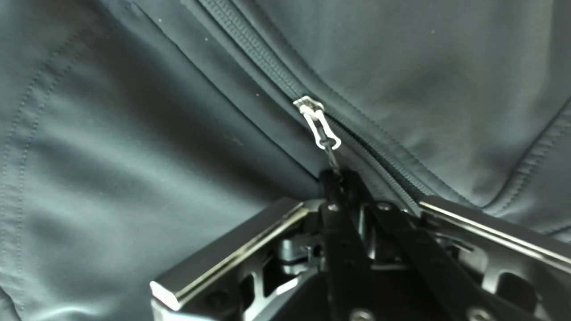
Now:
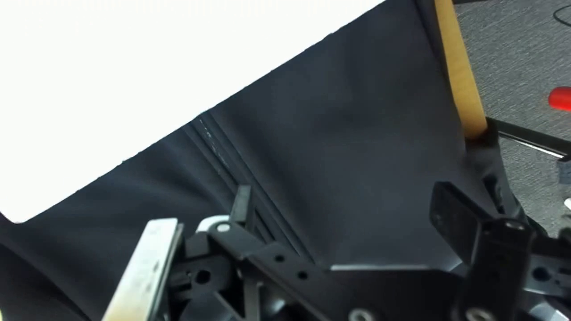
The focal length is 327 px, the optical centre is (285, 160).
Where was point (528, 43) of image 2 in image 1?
out of view
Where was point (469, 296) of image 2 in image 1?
on the gripper
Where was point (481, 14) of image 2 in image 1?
out of view
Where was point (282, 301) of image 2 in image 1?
on the gripper
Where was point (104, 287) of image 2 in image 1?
out of view
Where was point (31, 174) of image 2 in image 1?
out of view
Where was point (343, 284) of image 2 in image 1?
on the gripper
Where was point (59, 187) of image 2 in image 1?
out of view
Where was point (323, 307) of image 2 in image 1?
on the gripper
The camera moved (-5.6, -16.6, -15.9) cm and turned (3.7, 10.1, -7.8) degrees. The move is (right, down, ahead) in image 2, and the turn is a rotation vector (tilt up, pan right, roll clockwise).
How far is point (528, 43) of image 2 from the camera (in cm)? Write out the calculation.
Match in image 1: out of view, so can't triangulate
Estimated depth ~ 89.5 cm
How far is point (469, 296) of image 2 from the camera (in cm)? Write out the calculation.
Match in image 1: it moves with the camera, so can't triangulate
Estimated depth ~ 7.5 cm
